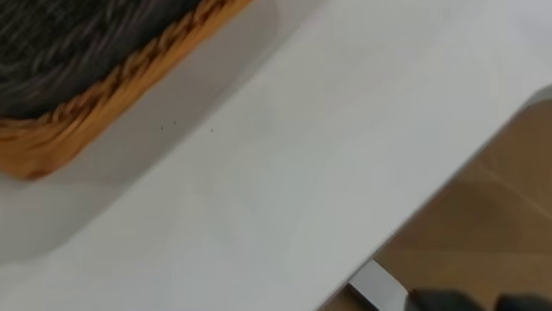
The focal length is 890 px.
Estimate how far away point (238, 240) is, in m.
0.441
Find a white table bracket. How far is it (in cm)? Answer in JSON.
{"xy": [381, 292], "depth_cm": 137.5}
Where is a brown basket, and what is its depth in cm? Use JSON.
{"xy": [66, 122], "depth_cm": 38.0}
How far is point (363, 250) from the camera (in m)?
0.445
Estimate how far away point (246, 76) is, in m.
0.498
